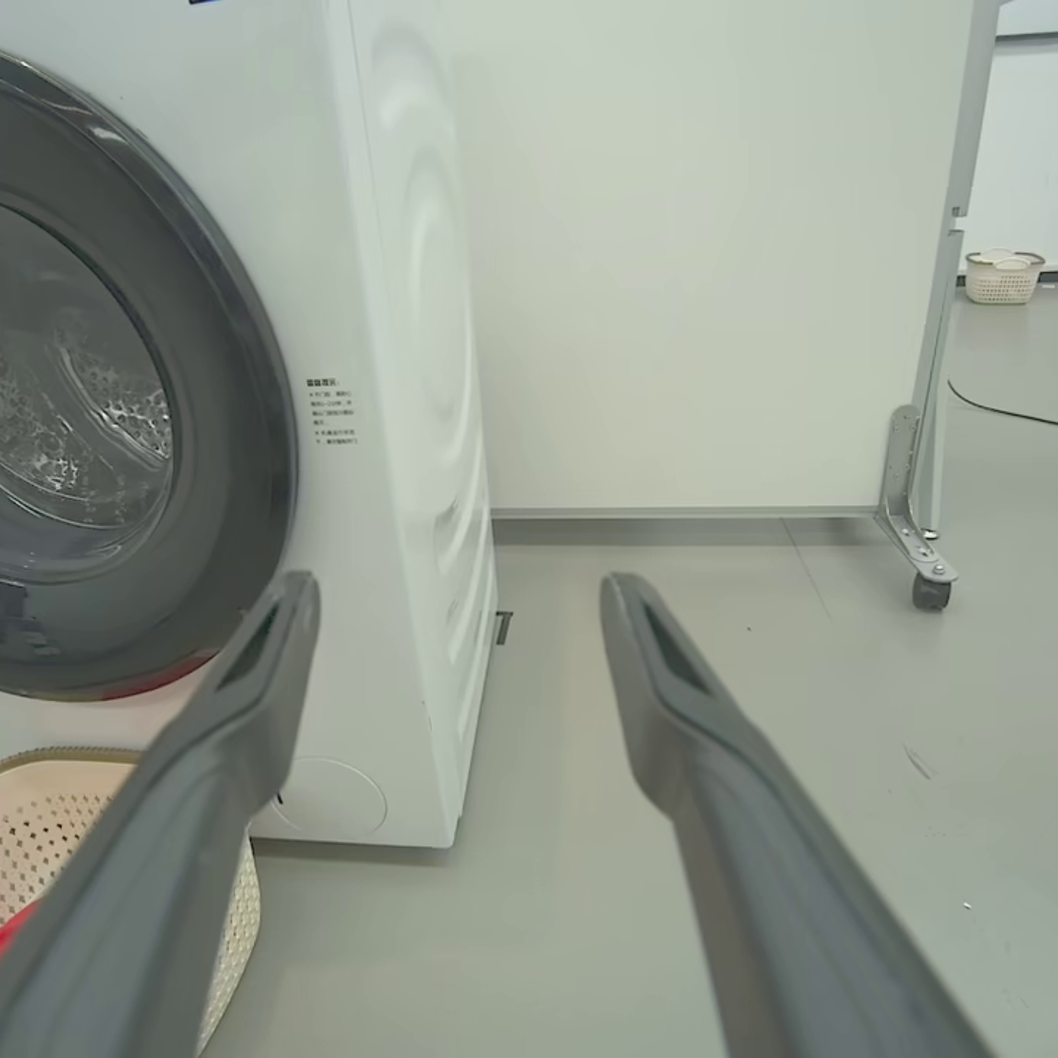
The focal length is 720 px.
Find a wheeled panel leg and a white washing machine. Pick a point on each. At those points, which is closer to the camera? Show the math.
Wheeled panel leg: pixel (932, 589), depth ≈ 91.0 cm
White washing machine: pixel (37, 240), depth ≈ 45.6 cm
Comparison: 45.6 < 91.0
Closer to the camera: white washing machine
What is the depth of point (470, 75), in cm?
84.9
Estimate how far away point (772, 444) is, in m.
1.006
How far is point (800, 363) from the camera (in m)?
0.940
